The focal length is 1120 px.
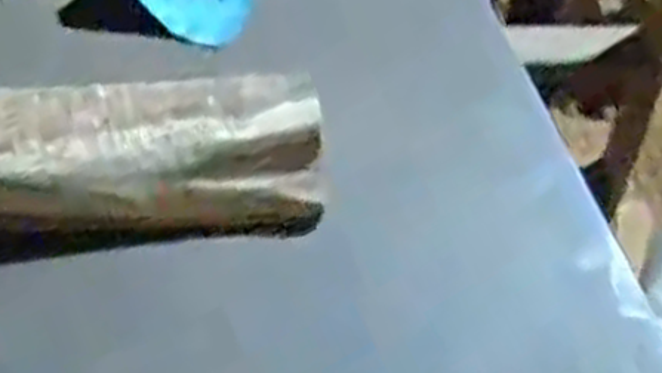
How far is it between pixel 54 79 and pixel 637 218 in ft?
3.58

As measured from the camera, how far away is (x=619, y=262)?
1.715ft

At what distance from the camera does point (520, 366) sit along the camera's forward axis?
0.49 m

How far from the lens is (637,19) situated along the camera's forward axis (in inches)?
58.42

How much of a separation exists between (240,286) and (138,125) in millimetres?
90

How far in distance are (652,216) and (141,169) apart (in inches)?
45.67

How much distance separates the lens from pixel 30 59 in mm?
620

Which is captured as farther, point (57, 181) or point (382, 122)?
point (382, 122)

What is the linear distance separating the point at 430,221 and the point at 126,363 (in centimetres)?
15.8

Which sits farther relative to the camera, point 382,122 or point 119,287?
point 382,122

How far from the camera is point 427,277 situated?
51.8 cm

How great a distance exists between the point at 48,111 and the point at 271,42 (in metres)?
0.14

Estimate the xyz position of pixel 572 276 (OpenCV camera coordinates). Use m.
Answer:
(0.109, 0.041, 0.516)

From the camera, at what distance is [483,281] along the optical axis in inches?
20.32

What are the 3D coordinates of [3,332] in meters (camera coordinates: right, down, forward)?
(-0.143, 0.064, 0.481)

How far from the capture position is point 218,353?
48.4 cm

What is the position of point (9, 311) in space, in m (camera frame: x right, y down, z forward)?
(-0.142, 0.055, 0.488)

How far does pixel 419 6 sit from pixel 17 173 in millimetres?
235

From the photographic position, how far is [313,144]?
20.62 inches

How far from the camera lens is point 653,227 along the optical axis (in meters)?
1.53
